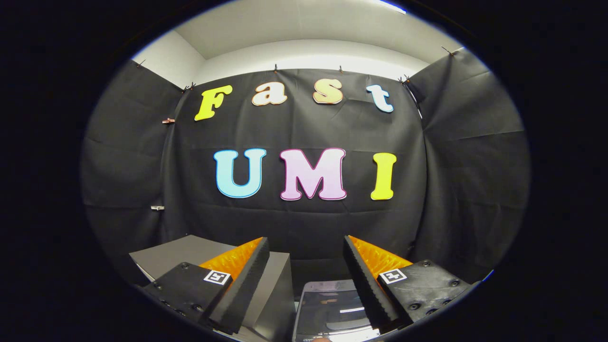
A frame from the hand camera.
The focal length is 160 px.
**Question:** So how far away from us is the spot at pixel <342, 252> in this picture?
**Answer:** 78.6 cm

**Question:** In this picture, how far from the camera is the spot at pixel <180, 225>?
**Answer:** 78.2 cm

**Question:** So how far is the spot at pixel <337, 198> from the spot at pixel <180, 225>?
**Answer:** 110.0 cm

**Question:** At what distance from the camera does the spot at pixel <335, 199> appear?
**Answer:** 82.8 cm

**Question:** Can you tell how far the spot at pixel <218, 120> is from the camera?
**Answer:** 85.0 cm

**Question:** In this image, is the spot at pixel <337, 198> over 200 cm away from the camera?
**Answer:** nope

**Question:** How far is the spot at pixel <324, 224> from me, looking through this camera?
**Answer:** 81.2 cm

**Question:** From the camera, how far is the spot at pixel <397, 160>?
**Answer:** 84.4 cm

